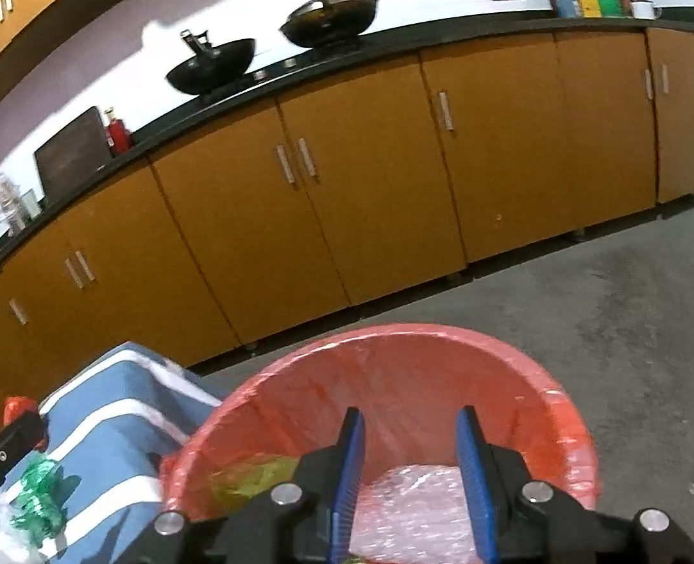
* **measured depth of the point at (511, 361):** 0.242 meters.
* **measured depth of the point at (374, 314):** 1.256 meters.
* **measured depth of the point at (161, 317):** 1.168 meters.
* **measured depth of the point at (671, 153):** 1.013 meters.
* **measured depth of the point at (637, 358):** 0.722 meters.
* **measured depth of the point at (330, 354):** 0.332 meters.
